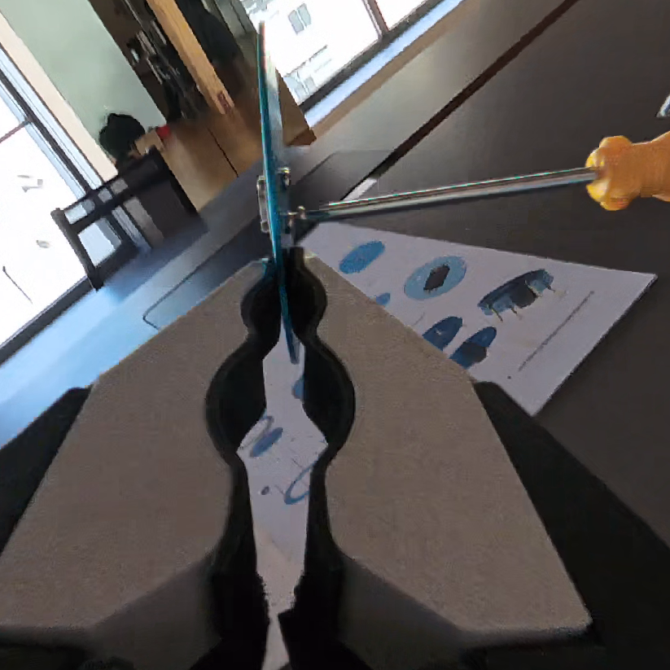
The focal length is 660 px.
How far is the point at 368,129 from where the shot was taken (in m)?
0.67

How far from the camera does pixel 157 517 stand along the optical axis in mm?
75

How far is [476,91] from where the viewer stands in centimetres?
62.4

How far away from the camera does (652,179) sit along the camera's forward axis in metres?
0.17

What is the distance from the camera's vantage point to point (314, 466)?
336mm

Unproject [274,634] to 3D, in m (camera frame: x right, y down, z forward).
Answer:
(-0.025, 0.117, 0.259)

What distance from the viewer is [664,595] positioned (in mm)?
70

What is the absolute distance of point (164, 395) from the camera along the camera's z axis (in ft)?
0.30

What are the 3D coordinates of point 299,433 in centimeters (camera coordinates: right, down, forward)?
(-2.1, 5.2, 35.3)

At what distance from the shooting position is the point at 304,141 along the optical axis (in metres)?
3.28

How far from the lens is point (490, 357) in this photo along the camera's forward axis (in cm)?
33.0
